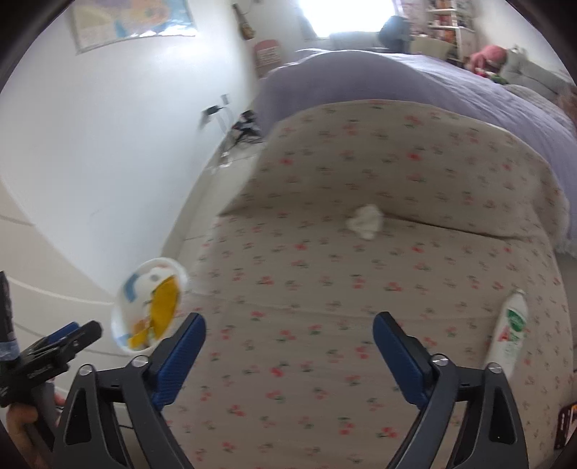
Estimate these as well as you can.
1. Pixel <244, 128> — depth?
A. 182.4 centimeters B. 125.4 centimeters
B. 125.4 centimeters
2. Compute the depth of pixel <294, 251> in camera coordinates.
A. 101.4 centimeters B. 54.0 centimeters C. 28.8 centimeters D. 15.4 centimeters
C. 28.8 centimeters
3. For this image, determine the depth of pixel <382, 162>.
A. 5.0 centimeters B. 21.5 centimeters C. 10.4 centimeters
B. 21.5 centimeters
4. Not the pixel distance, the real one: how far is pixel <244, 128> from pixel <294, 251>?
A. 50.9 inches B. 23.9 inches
A. 50.9 inches
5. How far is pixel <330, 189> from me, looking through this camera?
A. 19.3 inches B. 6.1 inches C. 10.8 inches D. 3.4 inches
C. 10.8 inches
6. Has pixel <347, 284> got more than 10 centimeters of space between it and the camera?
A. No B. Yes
B. Yes
